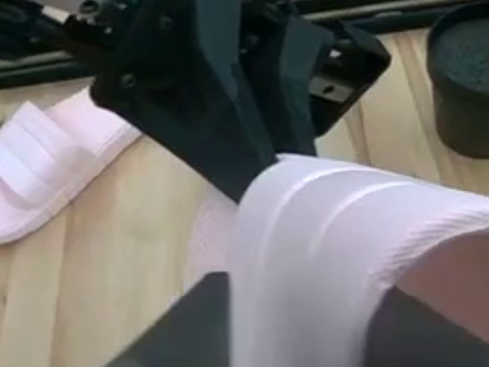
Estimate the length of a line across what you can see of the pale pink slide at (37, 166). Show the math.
True span ≈ 9.6 cm
Opposite edges: (0, 128), (69, 199)
Span in the image = √((69 − 0)² + (199 − 128)²) = 99 px
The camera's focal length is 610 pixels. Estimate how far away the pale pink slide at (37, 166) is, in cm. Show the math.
Distance = focal length × true span ÷ span in the image = 610 × 9.6 ÷ 99 = 59.2 cm
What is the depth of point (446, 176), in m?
0.55
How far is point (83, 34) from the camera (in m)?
0.21
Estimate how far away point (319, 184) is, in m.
0.14
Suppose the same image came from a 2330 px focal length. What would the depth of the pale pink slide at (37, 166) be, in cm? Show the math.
Distance = focal length × true span ÷ span in the image = 2330 × 9.6 ÷ 99 = 225.9 cm
